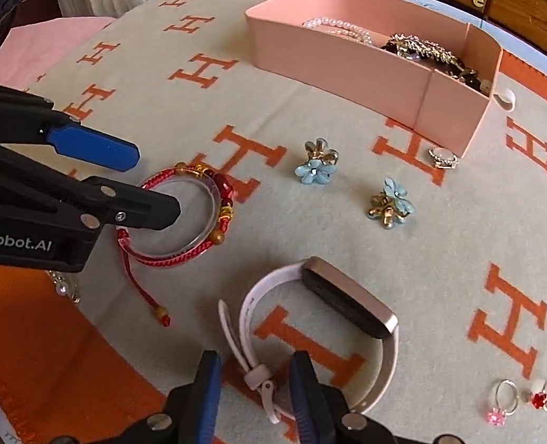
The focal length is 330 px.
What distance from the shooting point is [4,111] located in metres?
0.108

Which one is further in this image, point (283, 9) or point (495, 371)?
point (283, 9)

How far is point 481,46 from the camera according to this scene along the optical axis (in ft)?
0.663

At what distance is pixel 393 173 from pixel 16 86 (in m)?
0.941

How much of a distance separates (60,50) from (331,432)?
1008 millimetres

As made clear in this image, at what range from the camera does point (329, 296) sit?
12.8 cm

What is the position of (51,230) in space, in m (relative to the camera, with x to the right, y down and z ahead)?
(-0.065, 0.000, 0.079)

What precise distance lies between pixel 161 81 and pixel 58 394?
0.789 ft

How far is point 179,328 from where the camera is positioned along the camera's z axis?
0.444ft

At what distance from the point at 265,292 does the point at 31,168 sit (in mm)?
109

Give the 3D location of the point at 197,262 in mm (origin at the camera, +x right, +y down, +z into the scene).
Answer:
(-37, 19, 152)

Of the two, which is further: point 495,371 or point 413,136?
point 413,136

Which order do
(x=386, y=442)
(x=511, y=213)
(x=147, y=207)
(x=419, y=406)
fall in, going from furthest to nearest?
(x=511, y=213), (x=147, y=207), (x=419, y=406), (x=386, y=442)

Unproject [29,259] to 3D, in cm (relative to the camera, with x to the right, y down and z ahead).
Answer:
(-7.4, 0.8, 7.7)

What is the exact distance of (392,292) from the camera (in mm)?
138

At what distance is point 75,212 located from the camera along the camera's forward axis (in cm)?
8.8

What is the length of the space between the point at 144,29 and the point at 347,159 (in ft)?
1.026

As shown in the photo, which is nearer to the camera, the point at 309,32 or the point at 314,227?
the point at 314,227

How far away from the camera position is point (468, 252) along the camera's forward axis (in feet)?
0.480

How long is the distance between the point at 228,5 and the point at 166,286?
14.03 inches

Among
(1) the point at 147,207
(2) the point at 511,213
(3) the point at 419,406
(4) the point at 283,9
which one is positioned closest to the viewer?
(3) the point at 419,406

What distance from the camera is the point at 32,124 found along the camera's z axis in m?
0.128

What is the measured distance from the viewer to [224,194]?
163mm
